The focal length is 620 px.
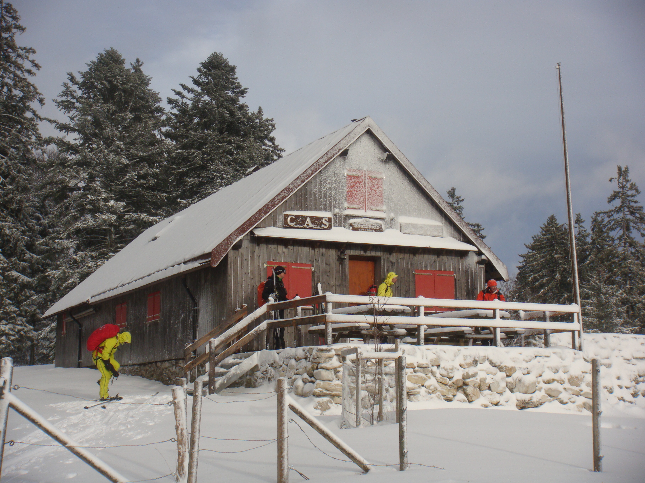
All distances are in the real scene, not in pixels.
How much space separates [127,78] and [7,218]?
1455 centimetres

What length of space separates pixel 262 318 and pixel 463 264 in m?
5.95

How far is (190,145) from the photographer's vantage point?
3631 cm

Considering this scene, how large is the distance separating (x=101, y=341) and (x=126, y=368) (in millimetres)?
8081

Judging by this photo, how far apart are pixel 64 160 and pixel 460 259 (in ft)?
77.9

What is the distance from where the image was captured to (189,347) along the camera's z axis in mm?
13156

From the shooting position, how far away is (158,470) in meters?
7.05

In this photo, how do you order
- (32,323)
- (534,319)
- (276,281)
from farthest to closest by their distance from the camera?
(32,323) > (534,319) > (276,281)

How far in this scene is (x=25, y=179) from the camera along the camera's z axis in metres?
29.0

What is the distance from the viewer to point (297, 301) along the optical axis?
36.8ft

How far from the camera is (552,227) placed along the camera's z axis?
3481 cm

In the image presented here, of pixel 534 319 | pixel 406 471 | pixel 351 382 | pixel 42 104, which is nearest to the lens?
pixel 406 471

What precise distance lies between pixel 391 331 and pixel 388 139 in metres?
6.40

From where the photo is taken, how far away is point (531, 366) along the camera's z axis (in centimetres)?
1155

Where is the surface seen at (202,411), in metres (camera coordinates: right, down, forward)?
(-1.97, 2.80, 10.11)

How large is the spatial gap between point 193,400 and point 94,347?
20.6 ft

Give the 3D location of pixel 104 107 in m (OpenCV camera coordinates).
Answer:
(-12.25, -7.50, 34.56)

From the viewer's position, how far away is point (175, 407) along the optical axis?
606cm

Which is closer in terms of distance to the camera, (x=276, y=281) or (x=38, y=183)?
(x=276, y=281)

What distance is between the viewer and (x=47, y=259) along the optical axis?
33.1 metres

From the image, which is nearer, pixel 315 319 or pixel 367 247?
pixel 315 319

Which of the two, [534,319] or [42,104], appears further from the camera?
[42,104]

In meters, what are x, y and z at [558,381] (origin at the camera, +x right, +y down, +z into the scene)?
(4.48, 2.66, 11.70)
